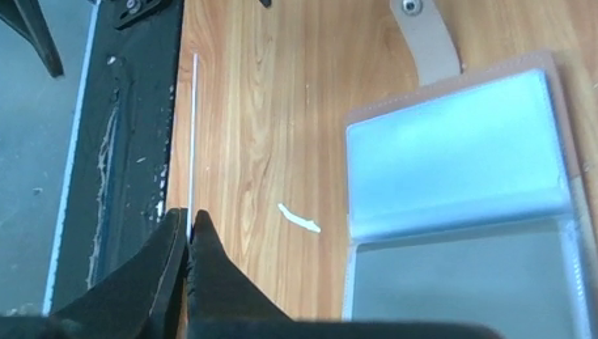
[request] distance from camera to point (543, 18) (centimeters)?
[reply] 27.7
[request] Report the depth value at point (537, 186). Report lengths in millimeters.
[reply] 243
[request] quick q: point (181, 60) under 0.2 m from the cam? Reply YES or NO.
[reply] NO
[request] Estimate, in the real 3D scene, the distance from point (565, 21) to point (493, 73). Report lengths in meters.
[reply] 0.038
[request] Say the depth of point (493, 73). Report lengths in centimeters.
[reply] 27.1
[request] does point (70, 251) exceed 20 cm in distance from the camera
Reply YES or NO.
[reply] YES
